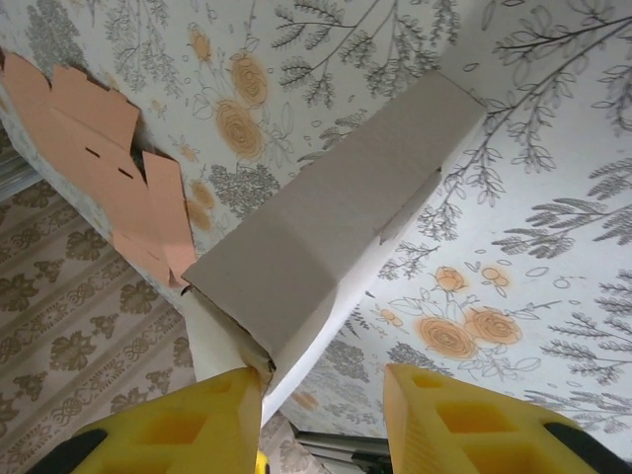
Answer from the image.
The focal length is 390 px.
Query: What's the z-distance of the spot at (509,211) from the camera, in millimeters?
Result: 172 millimeters
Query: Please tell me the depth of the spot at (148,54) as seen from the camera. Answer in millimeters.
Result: 261 millimeters
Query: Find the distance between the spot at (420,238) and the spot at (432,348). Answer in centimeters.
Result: 10.1 centimeters
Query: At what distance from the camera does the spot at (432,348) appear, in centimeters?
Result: 27.5 centimeters
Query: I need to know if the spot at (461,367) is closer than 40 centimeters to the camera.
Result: yes
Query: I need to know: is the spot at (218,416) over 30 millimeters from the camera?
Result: yes
